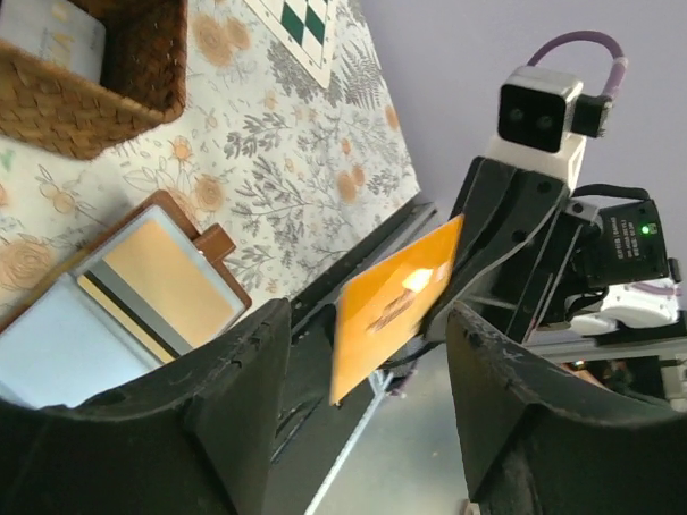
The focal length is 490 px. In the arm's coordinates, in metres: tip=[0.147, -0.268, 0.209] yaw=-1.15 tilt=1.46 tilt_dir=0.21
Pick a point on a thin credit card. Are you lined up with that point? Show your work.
Thin credit card: pixel (388, 296)
Spot straight below the gripper: (17, 372)
Error right in the picture ≈ 0.034 m
Error up in the picture ≈ 0.017 m
Picture right, in the arm's axes = (cos(yaw), sin(yaw)) = (cos(-1.15), sin(-1.15)) = (0.408, -0.913)
Picture up, in the arm's axes = (-sin(yaw), cos(yaw)) = (0.913, 0.408)
Move = error right × picture right + error up × picture up = 0.034 × (0.408, -0.913) + 0.017 × (0.913, 0.408) = (0.029, -0.024) m
New position = tip + move = (0.147, -0.268) + (0.029, -0.024) = (0.176, -0.292) m
Distance to move = √(0.029² + (-0.024)²) = 0.038 m
Lined up (within 0.02 m)? 0.038 ≥ 0.02, so no
